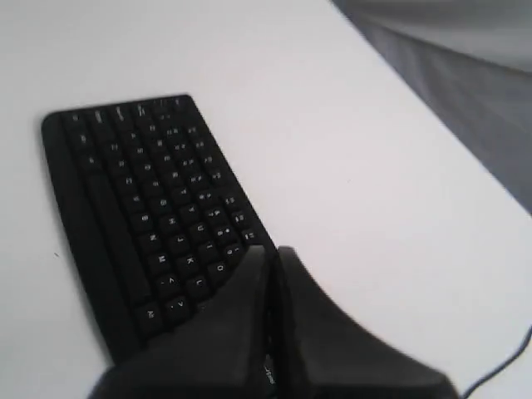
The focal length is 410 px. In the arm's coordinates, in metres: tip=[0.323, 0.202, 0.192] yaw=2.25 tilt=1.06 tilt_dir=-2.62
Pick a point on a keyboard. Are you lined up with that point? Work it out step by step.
Keyboard: at (161, 222)
Spot straight below the gripper: below the image
Offset right in the image ≈ -0.033 m
Offset up in the image ≈ 0.134 m
Image right, in the arm's axes = (cos(yaw), sin(yaw)) = (cos(2.25), sin(2.25)) = (-0.628, 0.778)
Image up, in the arm's axes = (-sin(yaw), cos(yaw)) = (-0.778, -0.628)
Move = offset right × image right + offset up × image up = -0.033 × (-0.628, 0.778) + 0.134 × (-0.778, -0.628) = (-0.084, -0.110) m
Goal = tip + move = (0.323, 0.202) + (-0.084, -0.110) = (0.239, 0.092) m
Length of the move = √((-0.084)² + (-0.110)²) = 0.138 m
Lined up (within 0.02 m)? 0.138 ≥ 0.02, so no
